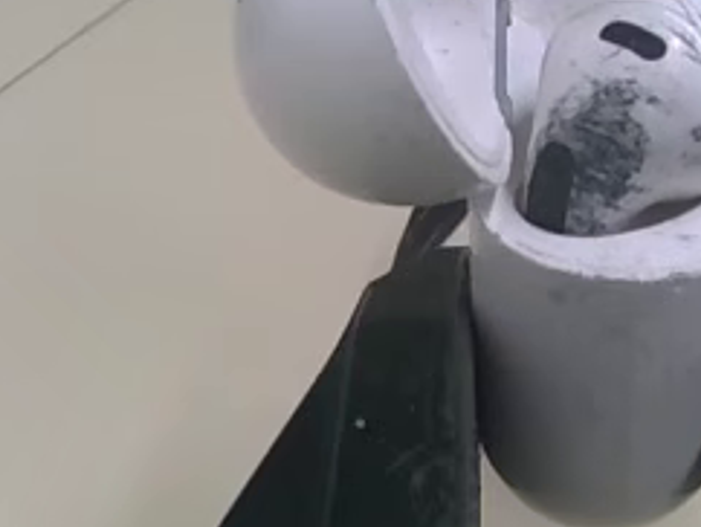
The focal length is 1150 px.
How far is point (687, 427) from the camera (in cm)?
7.8
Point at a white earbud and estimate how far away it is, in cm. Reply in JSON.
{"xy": [638, 114], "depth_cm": 7.3}
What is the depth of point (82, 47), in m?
0.503
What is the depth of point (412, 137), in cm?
7.3
